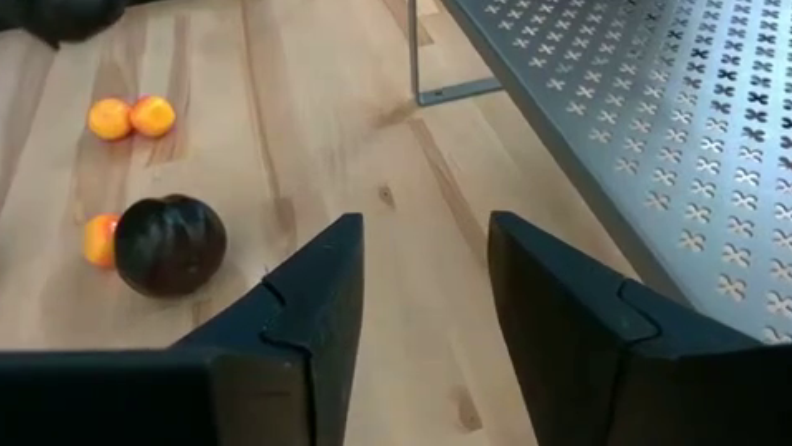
Q: Should the jaws be shifted right to match up with the rack at pixel (721,103)? Return a boolean.
A: True
Q: how far do the fingers have to go forward to get to the rack at pixel (721,103)
A: In the pointing direction, the distance still to close between the jaws and the rack at pixel (721,103) is 0.096 meters.
